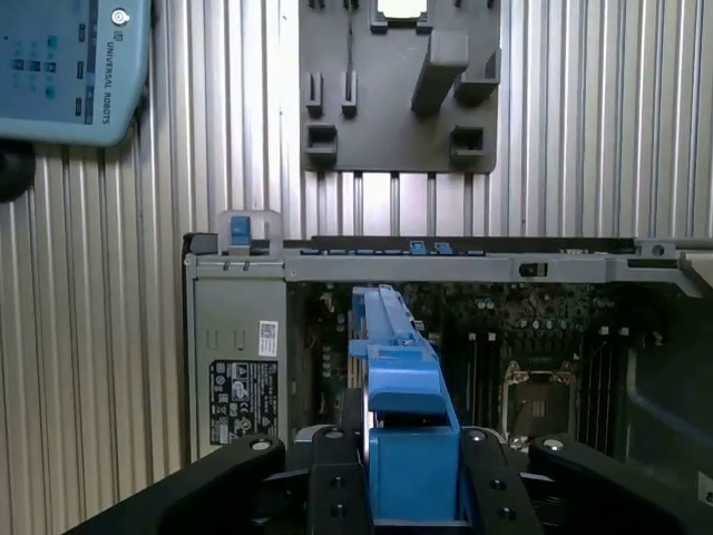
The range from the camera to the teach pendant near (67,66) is 436 mm.
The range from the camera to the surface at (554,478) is 99 mm.
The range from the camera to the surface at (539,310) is 451 mm.
